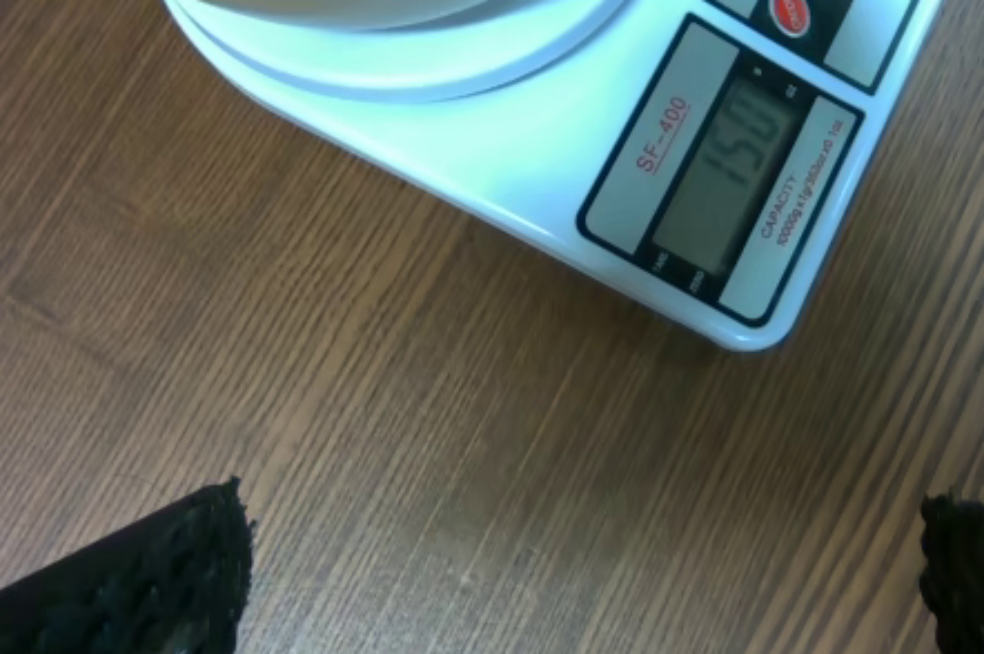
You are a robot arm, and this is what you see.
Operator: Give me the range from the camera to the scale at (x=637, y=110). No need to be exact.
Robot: 0.19 m
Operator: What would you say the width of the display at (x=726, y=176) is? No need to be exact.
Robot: 0.02 m
